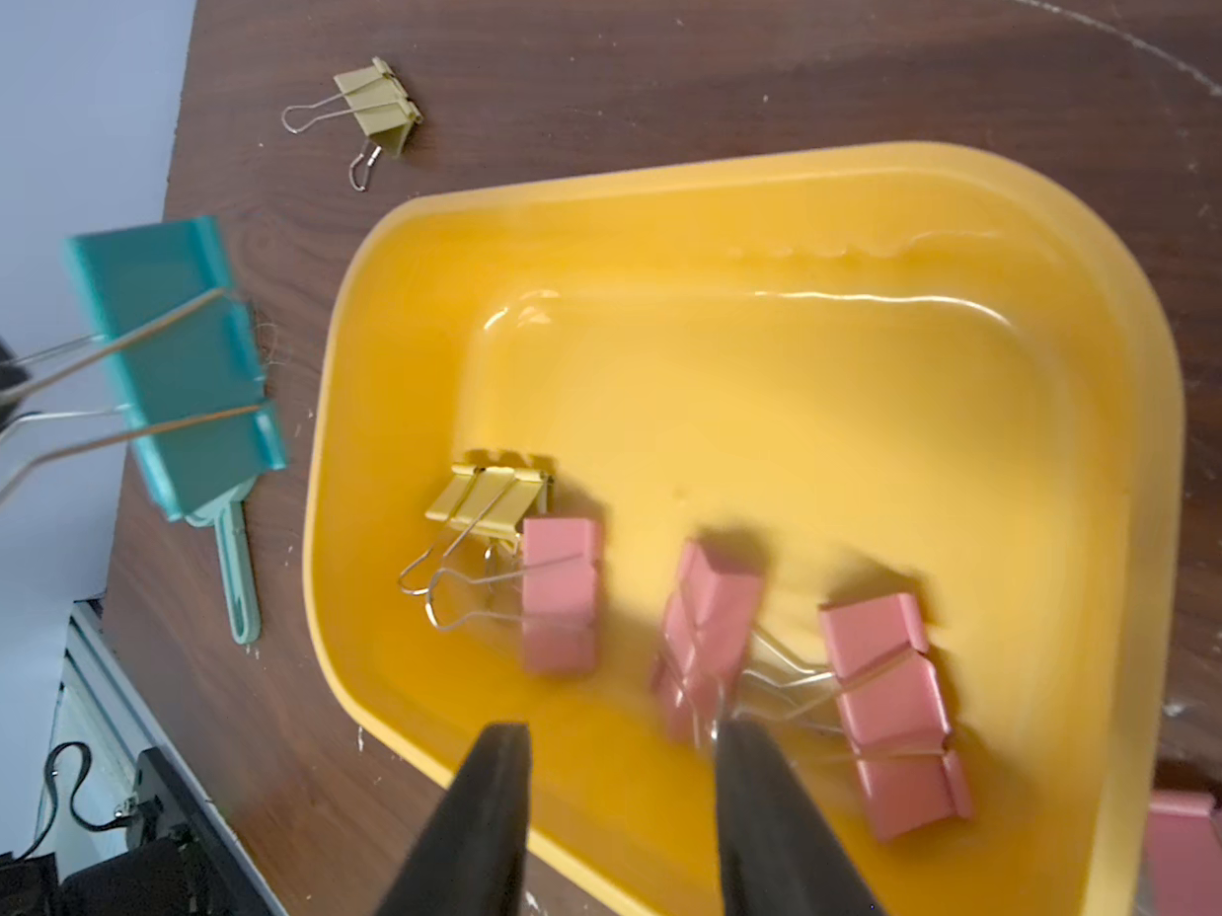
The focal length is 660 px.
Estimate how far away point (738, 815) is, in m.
0.080
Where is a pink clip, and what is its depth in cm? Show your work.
Location: (913, 790)
Opposite edges: (863, 802), (965, 779)
Apparent size = sqrt((965 - 863)^2 + (802 - 779)^2) = 105 px
Physical size ≈ 2.6 cm
Distance from the camera = focal length * physical size / apparent size = 660 * 2.6 / 105 = 16.3 cm
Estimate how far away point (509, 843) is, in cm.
7.4
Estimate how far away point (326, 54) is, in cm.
41.0
